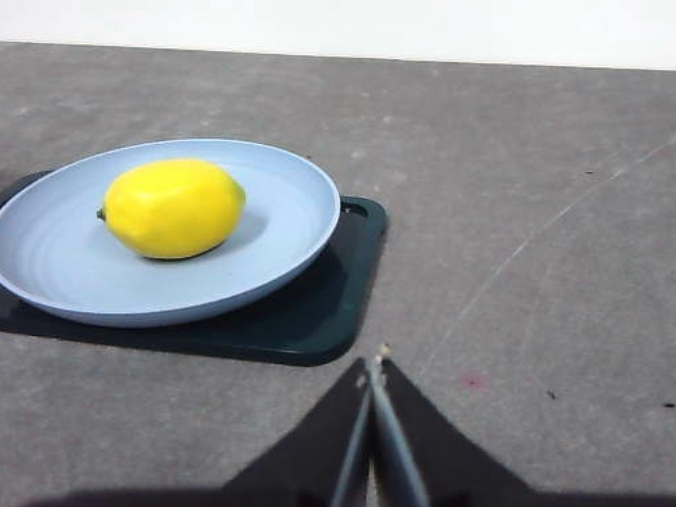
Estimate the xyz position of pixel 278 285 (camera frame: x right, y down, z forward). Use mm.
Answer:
(-31, 17, 317)

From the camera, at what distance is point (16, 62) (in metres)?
0.737

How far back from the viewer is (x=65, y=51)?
2.525 ft

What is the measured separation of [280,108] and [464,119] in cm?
18.0

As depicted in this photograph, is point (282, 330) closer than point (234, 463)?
No

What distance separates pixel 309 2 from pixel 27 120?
1.114 feet

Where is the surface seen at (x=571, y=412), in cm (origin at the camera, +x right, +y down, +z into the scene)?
(10.6, 7.2, 26.9)

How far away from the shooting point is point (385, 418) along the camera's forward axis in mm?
104

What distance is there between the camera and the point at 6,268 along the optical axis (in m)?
0.333

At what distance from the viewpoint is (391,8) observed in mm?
711

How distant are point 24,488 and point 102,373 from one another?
0.210ft

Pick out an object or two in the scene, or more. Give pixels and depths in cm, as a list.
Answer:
- plate (296,211): 39.5 cm
- lemon (175,209): 33.1 cm
- black tray (323,314): 32.4 cm

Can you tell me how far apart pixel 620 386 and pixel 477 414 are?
0.237 feet

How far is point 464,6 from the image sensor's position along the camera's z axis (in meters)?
0.694

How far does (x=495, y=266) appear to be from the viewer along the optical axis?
0.366m

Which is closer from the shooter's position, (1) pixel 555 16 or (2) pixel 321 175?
(2) pixel 321 175

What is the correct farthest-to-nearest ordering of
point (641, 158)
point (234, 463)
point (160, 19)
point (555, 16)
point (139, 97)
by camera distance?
point (160, 19) > point (555, 16) > point (139, 97) > point (641, 158) > point (234, 463)

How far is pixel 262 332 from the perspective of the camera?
0.312 meters
